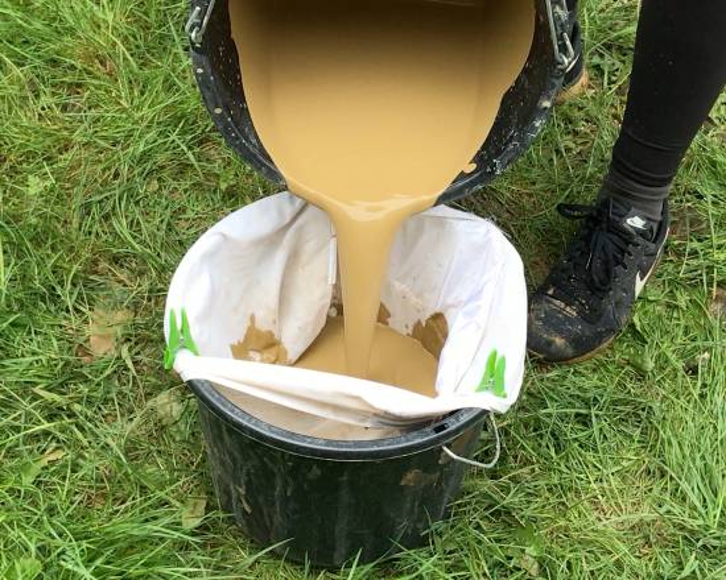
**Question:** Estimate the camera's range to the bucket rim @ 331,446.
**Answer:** roughly 1.34 metres

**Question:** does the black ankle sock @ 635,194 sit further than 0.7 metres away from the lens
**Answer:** yes

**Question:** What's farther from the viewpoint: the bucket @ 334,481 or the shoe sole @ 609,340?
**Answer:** the shoe sole

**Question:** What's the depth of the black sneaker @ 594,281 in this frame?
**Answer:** roughly 1.72 metres

